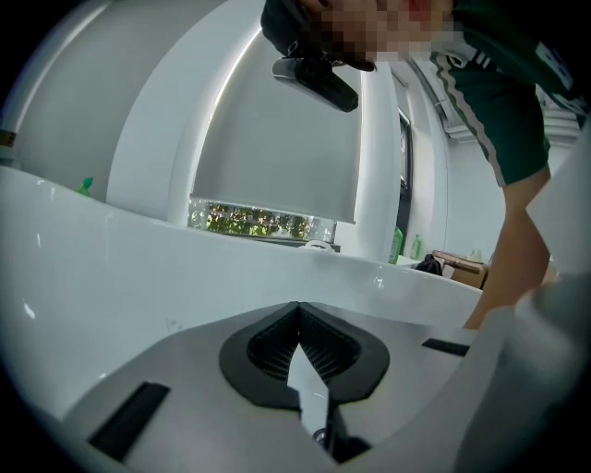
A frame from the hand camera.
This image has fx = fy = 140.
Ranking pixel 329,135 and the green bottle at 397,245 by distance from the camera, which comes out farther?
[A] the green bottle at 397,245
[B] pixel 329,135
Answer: [A]
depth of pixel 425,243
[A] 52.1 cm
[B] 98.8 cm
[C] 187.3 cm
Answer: [B]
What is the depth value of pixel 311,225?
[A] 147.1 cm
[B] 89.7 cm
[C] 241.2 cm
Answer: [B]
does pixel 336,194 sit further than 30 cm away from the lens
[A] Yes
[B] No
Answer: [A]
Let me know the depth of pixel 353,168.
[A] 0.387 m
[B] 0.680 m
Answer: [B]
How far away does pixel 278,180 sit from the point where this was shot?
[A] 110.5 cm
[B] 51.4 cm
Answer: [B]
